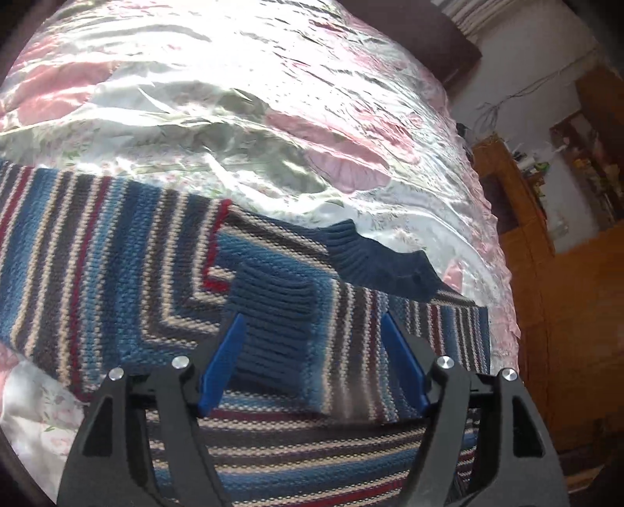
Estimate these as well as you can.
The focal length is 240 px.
Please report the distance between the lens and pixel (262,146). Use inches. Answer in JSON. -> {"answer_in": 9.9}
How do pixel (142,143) and pixel (505,310) compare, which is closer to the camera? Answer in JSON. -> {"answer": "pixel (142,143)"}
How far into the scene is pixel (144,337), counting from the camera in inches? Answer in JSON. -> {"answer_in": 5.1}
